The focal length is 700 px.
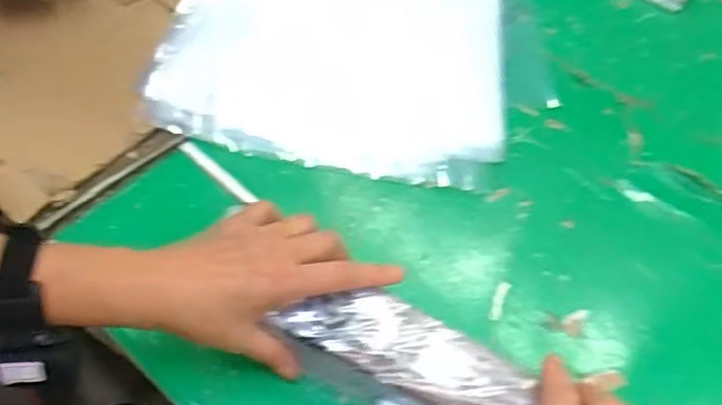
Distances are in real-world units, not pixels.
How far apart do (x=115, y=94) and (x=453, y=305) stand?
35.2 centimetres

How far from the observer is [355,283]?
0.475 meters

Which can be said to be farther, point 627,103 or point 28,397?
point 28,397

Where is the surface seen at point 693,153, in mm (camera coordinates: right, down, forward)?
(282, -41, 638)

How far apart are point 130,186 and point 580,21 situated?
18.55 inches

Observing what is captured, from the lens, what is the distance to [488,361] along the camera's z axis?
0.464 metres

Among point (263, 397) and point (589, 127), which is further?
point (589, 127)

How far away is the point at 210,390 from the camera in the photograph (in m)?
0.481

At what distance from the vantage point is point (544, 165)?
623 millimetres

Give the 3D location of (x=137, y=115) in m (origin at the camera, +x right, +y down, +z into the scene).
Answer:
(-0.198, -0.077, 0.607)

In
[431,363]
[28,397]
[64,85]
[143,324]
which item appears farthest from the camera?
[28,397]

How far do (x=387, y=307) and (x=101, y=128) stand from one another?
0.996 feet

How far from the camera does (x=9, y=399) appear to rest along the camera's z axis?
35.11 inches

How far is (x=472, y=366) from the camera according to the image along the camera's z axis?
461mm

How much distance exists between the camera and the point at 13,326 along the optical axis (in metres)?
0.393

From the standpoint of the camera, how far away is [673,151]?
0.638 meters

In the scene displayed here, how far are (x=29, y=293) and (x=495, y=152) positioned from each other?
39.7 cm

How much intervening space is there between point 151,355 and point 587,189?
38.0 cm

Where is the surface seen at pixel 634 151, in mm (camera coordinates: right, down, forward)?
(234, -43, 639)

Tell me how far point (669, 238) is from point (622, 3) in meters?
0.283

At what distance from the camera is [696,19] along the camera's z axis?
2.463ft

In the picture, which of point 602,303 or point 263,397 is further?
point 602,303

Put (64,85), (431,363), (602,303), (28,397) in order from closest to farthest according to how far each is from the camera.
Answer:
(431,363), (602,303), (64,85), (28,397)
